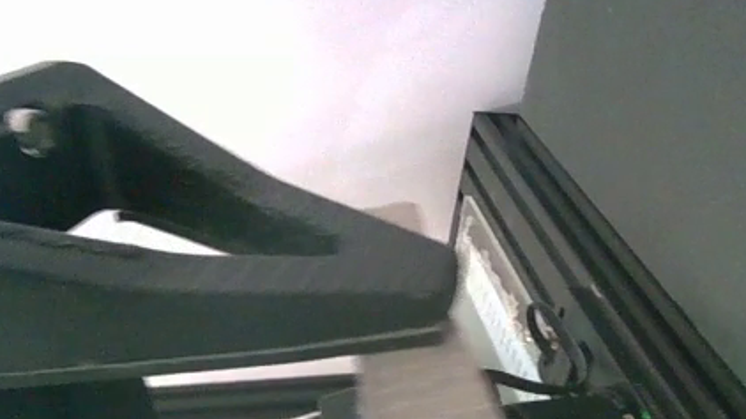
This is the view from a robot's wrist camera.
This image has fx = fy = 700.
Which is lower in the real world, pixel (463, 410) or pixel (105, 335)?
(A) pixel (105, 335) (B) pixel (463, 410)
(B) pixel (463, 410)
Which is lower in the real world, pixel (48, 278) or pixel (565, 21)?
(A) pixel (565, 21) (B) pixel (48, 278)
(A) pixel (565, 21)
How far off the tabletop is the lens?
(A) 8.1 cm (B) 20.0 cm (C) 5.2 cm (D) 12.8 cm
(B) 20.0 cm
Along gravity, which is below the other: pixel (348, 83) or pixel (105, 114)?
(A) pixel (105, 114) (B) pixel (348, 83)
(B) pixel (348, 83)
